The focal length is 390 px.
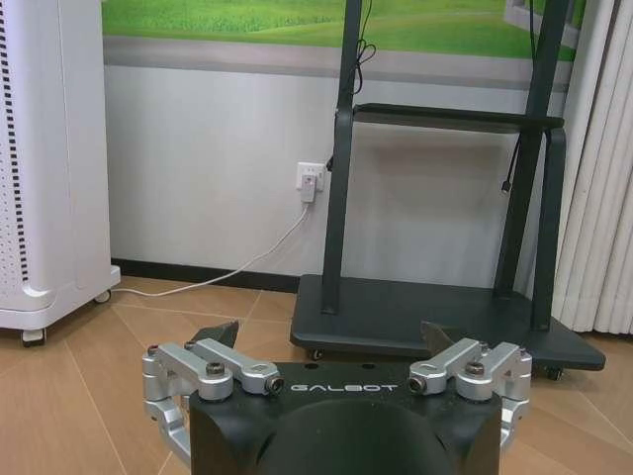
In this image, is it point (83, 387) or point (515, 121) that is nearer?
point (83, 387)

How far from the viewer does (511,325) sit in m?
0.975

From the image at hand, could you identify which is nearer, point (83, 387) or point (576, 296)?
point (83, 387)

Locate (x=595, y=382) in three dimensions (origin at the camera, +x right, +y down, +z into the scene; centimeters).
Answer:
(67.0, 33.5, 90.5)

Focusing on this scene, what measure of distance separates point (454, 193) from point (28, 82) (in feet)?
3.641

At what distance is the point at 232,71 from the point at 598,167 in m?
1.068

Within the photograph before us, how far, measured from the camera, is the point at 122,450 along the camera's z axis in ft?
1.981

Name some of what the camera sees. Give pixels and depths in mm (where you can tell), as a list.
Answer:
- white cable (236, 271)
- wall socket (310, 178): 1210 mm

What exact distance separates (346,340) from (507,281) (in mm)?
606

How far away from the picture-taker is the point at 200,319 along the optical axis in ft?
3.539

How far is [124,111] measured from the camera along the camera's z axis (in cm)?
123.2

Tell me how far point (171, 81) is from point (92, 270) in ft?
2.045

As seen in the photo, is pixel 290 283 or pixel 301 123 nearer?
pixel 301 123

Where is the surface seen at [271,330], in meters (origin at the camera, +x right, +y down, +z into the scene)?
(-0.109, 0.242, 1.046)

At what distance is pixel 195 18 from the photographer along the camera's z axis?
3.792ft

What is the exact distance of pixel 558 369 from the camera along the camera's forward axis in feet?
2.903

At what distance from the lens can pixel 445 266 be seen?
126.6cm

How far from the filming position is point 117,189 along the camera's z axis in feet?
4.237
